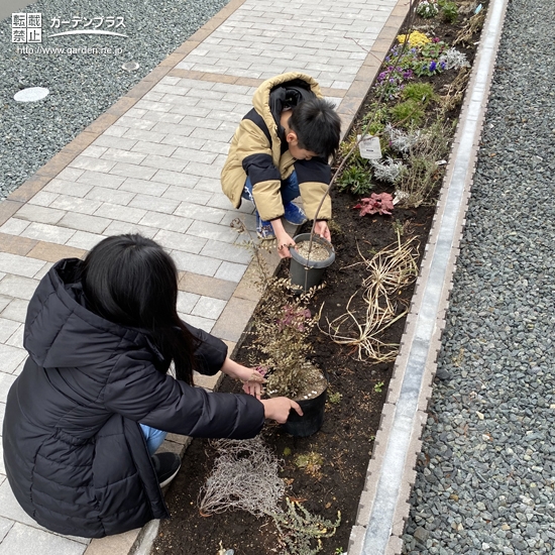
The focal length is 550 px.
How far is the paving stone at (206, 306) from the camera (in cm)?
342.4
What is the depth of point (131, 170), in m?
4.598
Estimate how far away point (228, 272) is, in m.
3.676
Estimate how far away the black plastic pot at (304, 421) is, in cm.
262.1
